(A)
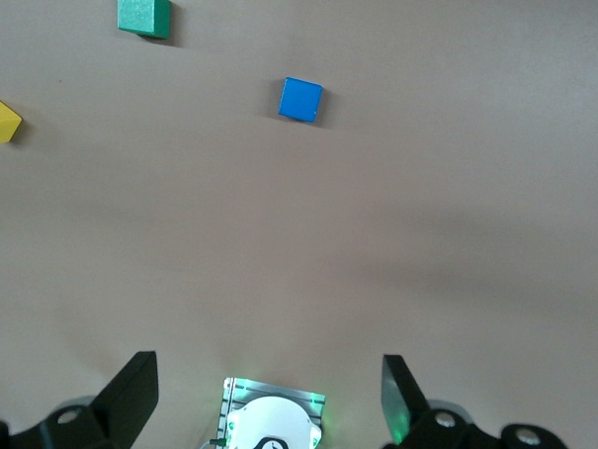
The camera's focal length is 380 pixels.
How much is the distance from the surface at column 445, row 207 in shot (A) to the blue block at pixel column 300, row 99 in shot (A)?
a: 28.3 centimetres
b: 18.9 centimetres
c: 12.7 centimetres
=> a
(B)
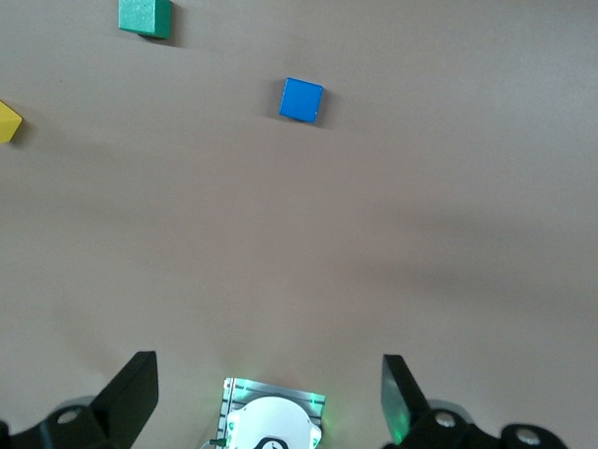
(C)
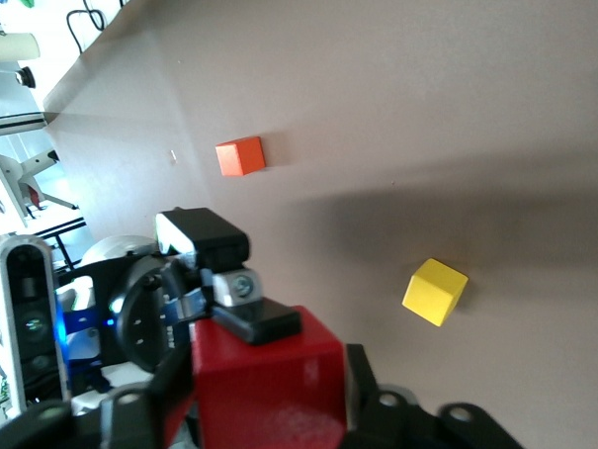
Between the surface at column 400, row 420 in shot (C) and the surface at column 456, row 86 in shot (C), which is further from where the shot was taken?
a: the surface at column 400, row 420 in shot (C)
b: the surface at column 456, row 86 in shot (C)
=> b
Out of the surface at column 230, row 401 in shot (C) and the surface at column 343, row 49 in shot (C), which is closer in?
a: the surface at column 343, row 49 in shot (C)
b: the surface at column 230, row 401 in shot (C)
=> b
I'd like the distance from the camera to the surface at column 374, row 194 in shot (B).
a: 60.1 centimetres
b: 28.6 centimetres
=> a
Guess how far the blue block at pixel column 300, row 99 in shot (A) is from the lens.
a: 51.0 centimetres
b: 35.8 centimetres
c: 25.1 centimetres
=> a
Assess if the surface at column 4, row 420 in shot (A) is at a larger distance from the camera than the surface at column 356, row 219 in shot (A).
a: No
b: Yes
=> b
